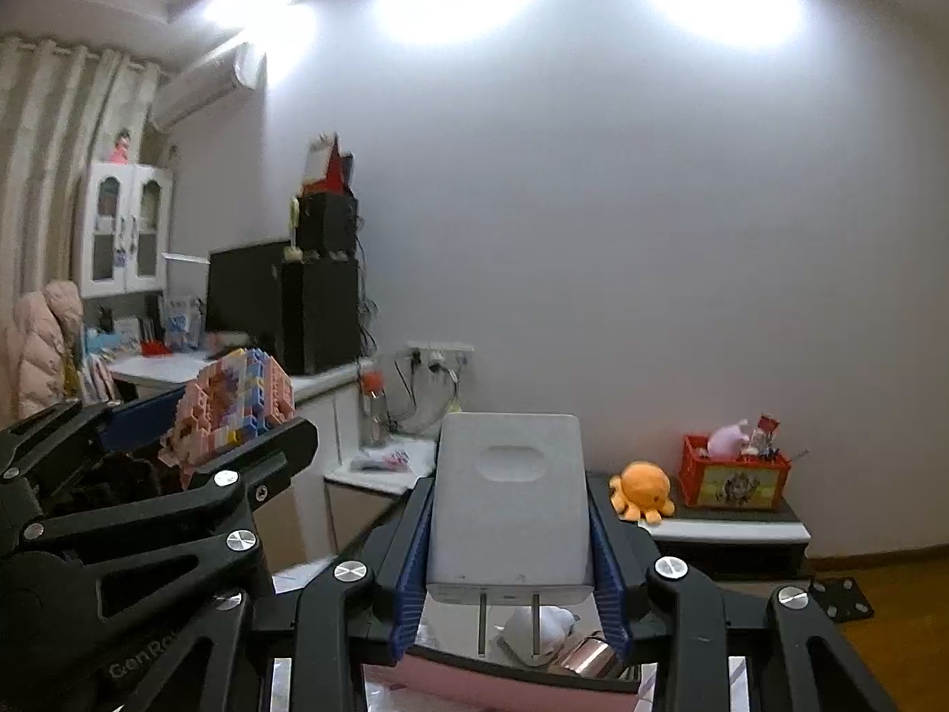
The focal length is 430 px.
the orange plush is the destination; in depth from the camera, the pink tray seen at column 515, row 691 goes farther
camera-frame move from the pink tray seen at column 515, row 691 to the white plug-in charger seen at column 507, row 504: 0.006m left, 0.185m up and 0.145m back
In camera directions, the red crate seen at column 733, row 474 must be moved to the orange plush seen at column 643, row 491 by 0.289m left, 0.024m down and 0.015m back.
